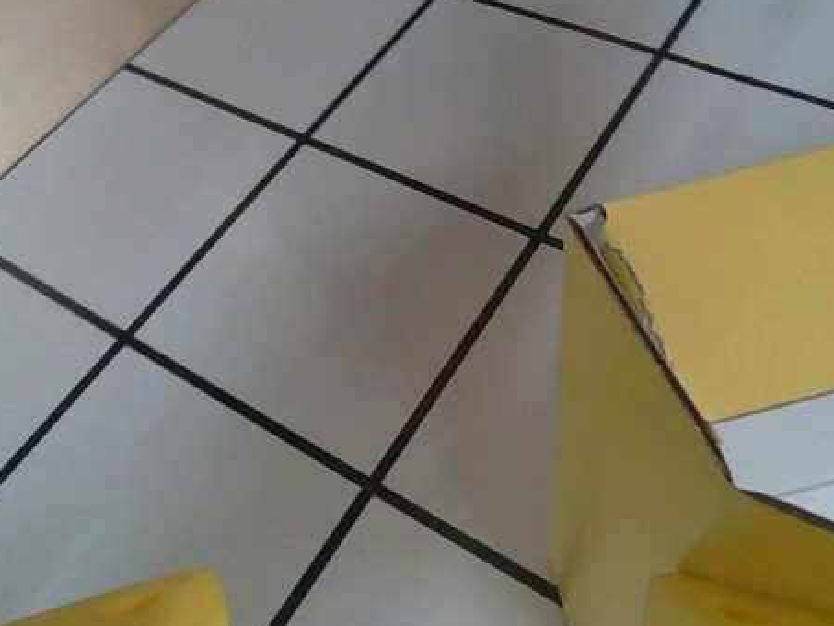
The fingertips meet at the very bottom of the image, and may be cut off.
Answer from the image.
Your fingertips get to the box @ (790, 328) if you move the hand 3.6 cm to the right, 4.1 cm up and 0.1 cm back.
